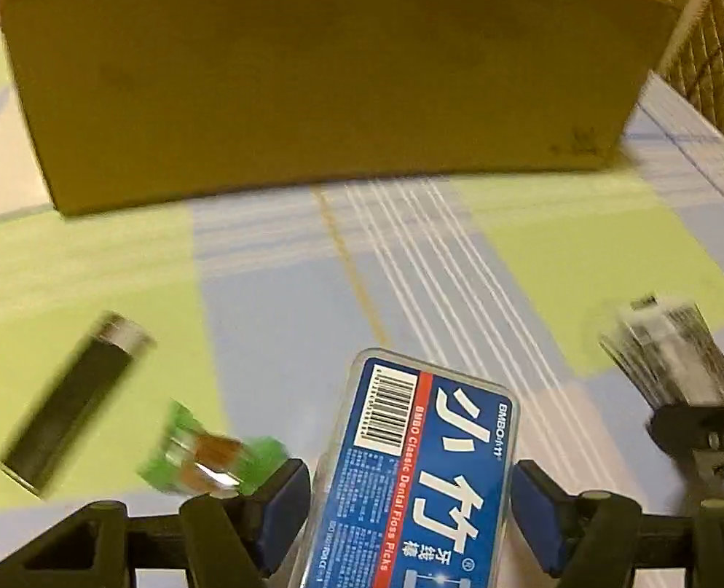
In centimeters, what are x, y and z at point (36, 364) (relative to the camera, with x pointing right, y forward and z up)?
(-13.9, 20.1, -2.7)

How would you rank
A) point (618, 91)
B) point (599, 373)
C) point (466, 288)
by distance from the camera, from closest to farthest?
point (599, 373)
point (466, 288)
point (618, 91)

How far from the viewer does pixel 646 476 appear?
0.190m

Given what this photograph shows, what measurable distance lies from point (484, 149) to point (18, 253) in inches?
10.02

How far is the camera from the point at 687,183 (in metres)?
0.338

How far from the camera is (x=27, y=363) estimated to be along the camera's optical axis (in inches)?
7.87

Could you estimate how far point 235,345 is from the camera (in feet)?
0.711

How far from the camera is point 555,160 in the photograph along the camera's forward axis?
12.14 inches

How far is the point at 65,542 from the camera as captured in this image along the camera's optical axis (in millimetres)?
77

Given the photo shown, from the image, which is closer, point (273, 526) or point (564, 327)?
point (273, 526)

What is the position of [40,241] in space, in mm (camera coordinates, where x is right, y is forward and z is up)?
(-166, 245, 30)

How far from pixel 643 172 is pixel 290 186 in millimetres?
240

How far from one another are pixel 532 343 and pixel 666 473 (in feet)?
0.270

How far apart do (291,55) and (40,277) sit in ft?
0.509

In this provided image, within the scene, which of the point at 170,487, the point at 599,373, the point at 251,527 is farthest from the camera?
the point at 599,373

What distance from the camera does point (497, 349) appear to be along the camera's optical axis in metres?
0.227

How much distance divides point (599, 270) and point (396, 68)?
0.146 m

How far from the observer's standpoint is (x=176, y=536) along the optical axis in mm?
89

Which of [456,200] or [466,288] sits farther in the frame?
[456,200]

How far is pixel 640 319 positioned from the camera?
0.705 feet

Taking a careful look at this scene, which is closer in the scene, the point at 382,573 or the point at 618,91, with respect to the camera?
the point at 382,573

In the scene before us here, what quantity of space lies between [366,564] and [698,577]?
78 millimetres

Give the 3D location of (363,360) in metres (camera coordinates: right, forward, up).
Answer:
(0.000, 0.151, -0.018)
